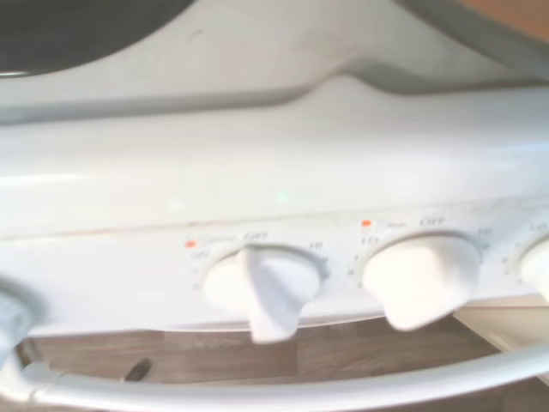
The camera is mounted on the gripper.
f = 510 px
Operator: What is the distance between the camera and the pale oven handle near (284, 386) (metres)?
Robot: 0.305 m.
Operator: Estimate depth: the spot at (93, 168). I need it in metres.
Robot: 0.170 m.
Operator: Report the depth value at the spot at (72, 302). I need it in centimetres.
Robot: 23.3 cm.
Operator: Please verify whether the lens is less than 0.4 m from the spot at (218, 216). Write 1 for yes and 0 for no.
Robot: 1
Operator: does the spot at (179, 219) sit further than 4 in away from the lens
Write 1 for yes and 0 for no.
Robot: 1
